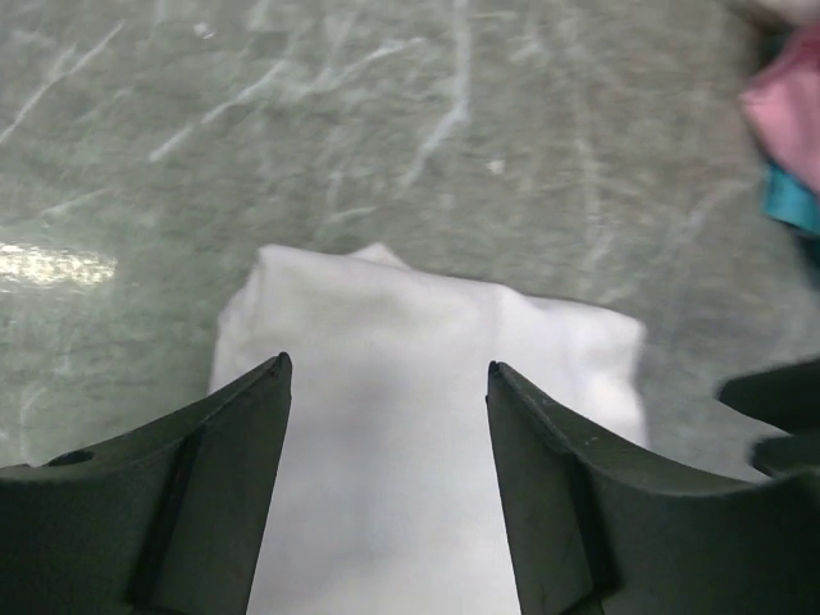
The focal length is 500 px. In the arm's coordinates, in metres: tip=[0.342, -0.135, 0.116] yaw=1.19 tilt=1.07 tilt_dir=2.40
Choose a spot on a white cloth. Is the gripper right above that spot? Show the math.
White cloth: at (386, 522)
Where the gripper would land: (276, 363)
Offset right in the picture ≈ 0.048 m
Offset up in the picture ≈ -0.074 m
Picture right, in the arm's axes = (cos(yaw), sin(yaw)) = (cos(1.19), sin(1.19)) = (0.372, 0.928)
Picture up, in the arm's axes = (-sin(yaw), cos(yaw)) = (-0.928, 0.372)
Move = offset right * picture right + offset up * picture up = 0.048 * (0.372, 0.928) + (-0.074) * (-0.928, 0.372) = (0.087, 0.017) m
Target = tip + move = (0.342, -0.135) + (0.087, 0.017) = (0.429, -0.118) m
Length of the move = sqrt(0.087^2 + 0.017^2) = 0.089 m
Lined up (within 0.02 m)? 0.089 >= 0.02, so no
